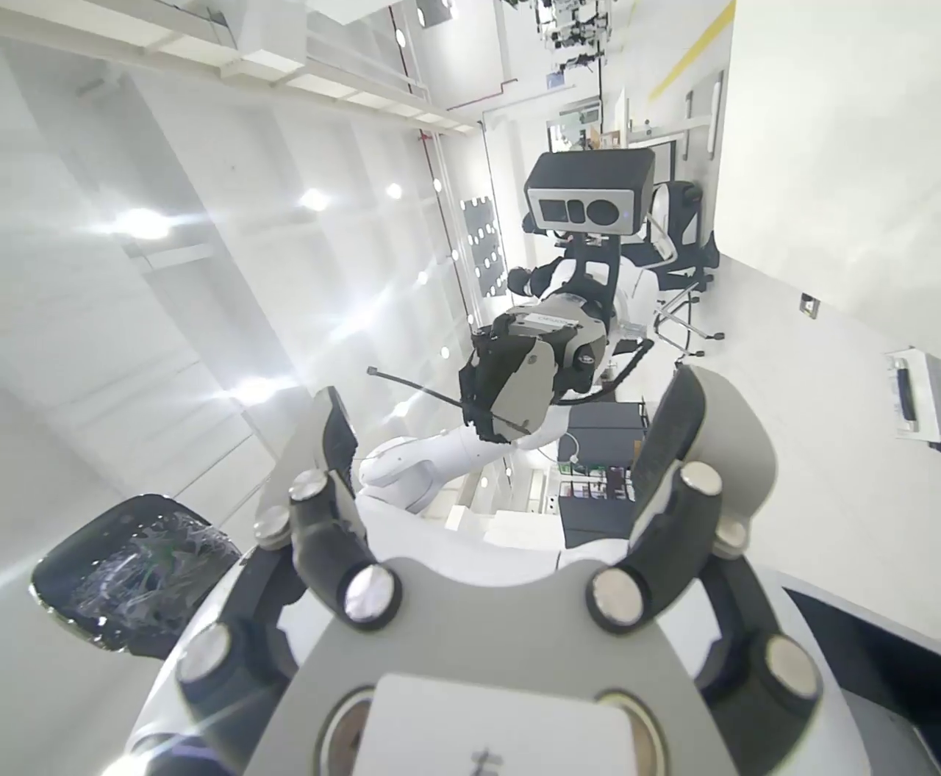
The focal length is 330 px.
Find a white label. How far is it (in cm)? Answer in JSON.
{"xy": [423, 726], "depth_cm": 4.5}
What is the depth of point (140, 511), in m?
0.488
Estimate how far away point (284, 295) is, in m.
4.509
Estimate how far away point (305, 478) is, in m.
0.080
